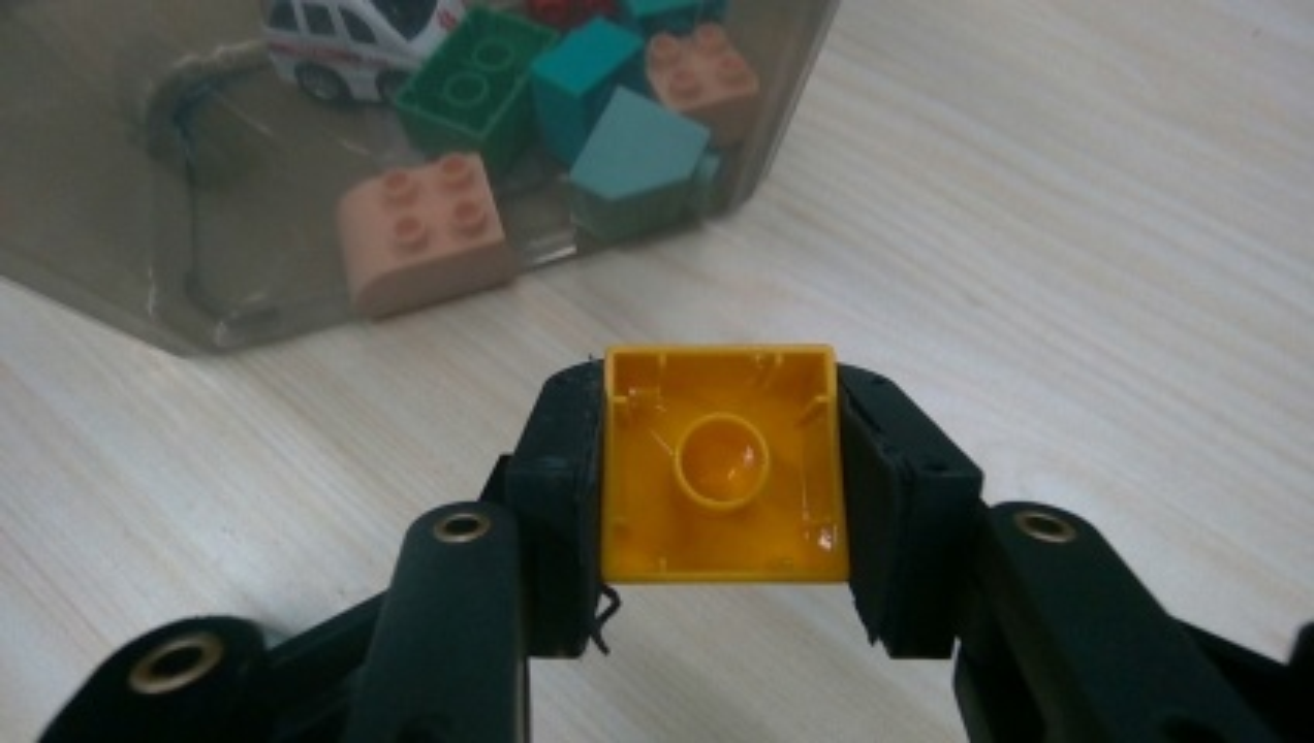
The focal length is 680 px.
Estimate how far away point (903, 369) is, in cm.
19.8
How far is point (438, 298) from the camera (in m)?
0.20
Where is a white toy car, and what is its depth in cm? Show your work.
Pixel: (348, 44)
Edge pixels: (271, 51), (432, 51)
Size in pixels = 432 - 271 = 161 px
Real size ≈ 2.6 cm
Depth = focal length · real size / size in pixels = 680 · 2.6 / 161 = 11.0 cm
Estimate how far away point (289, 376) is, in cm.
19.4
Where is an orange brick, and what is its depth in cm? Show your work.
Pixel: (426, 252)
Edge pixels: (345, 255), (494, 213)
Size in pixels = √((494 - 345)² + (255 - 213)²) = 155 px
Real size ≈ 3.9 cm
Depth = focal length · real size / size in pixels = 680 · 3.9 / 155 = 17.1 cm
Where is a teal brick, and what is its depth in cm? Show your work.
Pixel: (463, 103)
Edge pixels: (419, 71), (530, 101)
Size in pixels = √((530 - 419)² + (101 - 71)²) = 115 px
Real size ≈ 2.4 cm
Depth = focal length · real size / size in pixels = 680 · 2.4 / 115 = 14.2 cm
